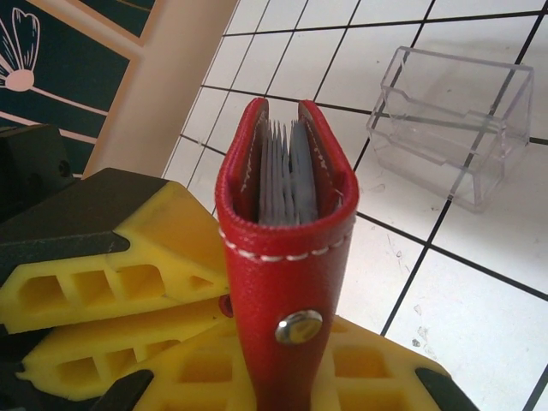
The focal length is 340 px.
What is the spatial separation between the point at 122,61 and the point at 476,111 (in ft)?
1.923

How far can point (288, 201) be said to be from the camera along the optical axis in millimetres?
62

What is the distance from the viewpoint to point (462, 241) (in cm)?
25.7

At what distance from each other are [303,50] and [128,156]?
412mm

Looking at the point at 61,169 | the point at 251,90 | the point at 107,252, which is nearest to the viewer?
the point at 107,252

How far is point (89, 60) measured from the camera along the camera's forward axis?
581 mm

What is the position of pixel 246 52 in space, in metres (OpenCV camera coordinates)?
(-0.045, -0.256, 0.552)

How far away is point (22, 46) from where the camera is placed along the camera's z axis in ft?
1.721

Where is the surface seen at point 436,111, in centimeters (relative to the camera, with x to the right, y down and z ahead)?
(14.5, -8.7, 29.9)

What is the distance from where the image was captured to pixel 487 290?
9.36 inches

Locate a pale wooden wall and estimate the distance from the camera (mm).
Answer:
[158, 86], 658 mm

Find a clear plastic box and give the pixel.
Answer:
(454, 124)

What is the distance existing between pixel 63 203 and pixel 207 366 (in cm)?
6.2

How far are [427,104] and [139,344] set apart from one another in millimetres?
306

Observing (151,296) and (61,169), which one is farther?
(61,169)

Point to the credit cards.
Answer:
[287, 184]

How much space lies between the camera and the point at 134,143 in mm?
670

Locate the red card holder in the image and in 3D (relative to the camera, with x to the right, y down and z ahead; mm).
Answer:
(287,257), at (2, 6, 42)

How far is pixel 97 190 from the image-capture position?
102mm

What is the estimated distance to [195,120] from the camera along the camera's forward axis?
61.4 cm

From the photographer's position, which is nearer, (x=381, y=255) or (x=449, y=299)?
(x=449, y=299)
